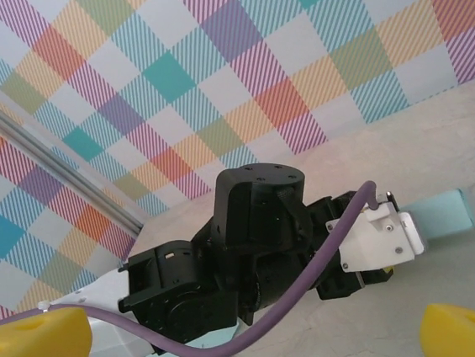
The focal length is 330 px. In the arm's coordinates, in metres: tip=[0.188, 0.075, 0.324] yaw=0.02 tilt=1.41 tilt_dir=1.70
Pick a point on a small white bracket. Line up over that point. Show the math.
Small white bracket: at (381, 240)
Going straight down, the gripper lands: below the image
Error right in the image ≈ 0.024 m
Error up in the image ≈ 0.157 m
Image right, in the arm's axes = (cos(yaw), sin(yaw)) = (cos(0.02), sin(0.02)) = (1.000, 0.020)
Image up, in the arm's axes = (-sin(yaw), cos(yaw)) = (-0.020, 1.000)
Move = error right * image right + error up * image up = 0.024 * (1.000, 0.020) + 0.157 * (-0.020, 1.000) = (0.021, 0.157) m
Goal = tip + move = (0.188, 0.075) + (0.021, 0.157) = (0.209, 0.232) m
Distance to move = sqrt(0.021^2 + 0.157^2) = 0.158 m
Lined up to begin with (within 0.02 m)? 0.158 >= 0.02, so no
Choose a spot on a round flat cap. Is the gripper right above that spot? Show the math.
Round flat cap: at (273, 173)
Going straight down, the gripper lands: below the image
Error right in the image ≈ -0.021 m
Error up in the image ≈ 0.175 m
Image right, in the arm's axes = (cos(yaw), sin(yaw)) = (cos(0.02), sin(0.02)) = (1.000, 0.020)
Image up, in the arm's axes = (-sin(yaw), cos(yaw)) = (-0.020, 1.000)
Move = error right * image right + error up * image up = -0.021 * (1.000, 0.020) + 0.175 * (-0.020, 1.000) = (-0.025, 0.175) m
Goal = tip + move = (0.188, 0.075) + (-0.025, 0.175) = (0.163, 0.250) m
Distance to move = sqrt((-0.025)^2 + 0.175^2) = 0.177 m
Lined up (within 0.02 m)? 0.177 >= 0.02, so no
